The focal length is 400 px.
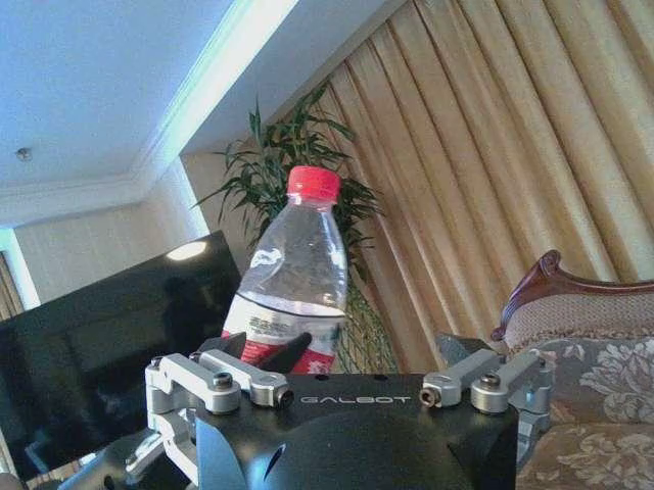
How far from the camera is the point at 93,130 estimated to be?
93.76 inches

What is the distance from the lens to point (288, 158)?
7.367 feet

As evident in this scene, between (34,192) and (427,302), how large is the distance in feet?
9.017

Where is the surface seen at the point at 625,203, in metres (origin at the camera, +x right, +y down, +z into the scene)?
(1.309, -0.193, 1.706)

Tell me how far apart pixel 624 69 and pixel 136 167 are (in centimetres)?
303.8

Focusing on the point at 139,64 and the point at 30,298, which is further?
the point at 30,298

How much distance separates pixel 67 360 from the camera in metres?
2.278

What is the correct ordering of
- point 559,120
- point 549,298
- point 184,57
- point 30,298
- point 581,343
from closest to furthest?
point 581,343, point 549,298, point 559,120, point 184,57, point 30,298

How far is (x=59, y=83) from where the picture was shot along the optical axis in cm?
187.9

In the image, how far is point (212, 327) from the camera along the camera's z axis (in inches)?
92.86

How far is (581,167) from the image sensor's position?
178.6 cm

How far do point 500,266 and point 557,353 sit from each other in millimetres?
941

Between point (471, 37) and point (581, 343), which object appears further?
point (471, 37)

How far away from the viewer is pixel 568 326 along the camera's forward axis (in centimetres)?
135.8

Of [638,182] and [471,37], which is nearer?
[638,182]

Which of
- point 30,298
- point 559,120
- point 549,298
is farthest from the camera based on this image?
point 30,298

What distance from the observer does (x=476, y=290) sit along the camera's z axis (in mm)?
2308

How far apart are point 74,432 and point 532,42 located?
3.112 m

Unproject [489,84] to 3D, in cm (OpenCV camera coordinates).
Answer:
(83.2, -81.5, 196.6)

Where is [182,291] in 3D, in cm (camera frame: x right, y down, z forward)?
(-82.9, 25.7, 237.1)

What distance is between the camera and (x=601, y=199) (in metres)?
1.769

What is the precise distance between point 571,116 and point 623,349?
3.552ft

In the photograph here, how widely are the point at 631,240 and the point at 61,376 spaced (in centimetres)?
299.1
